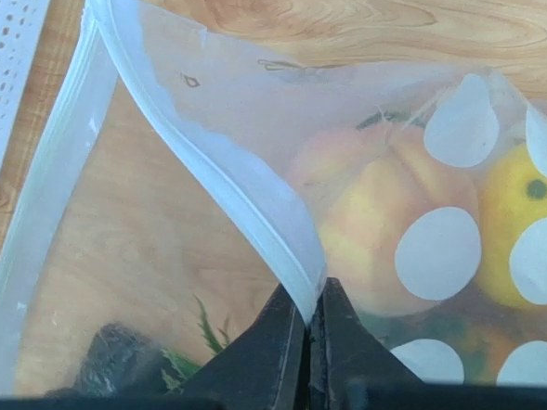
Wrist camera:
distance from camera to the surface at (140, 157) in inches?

15.6 inches.

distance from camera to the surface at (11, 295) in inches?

16.5 inches.

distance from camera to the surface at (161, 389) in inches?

14.4 inches.

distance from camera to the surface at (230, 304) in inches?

14.4 inches.

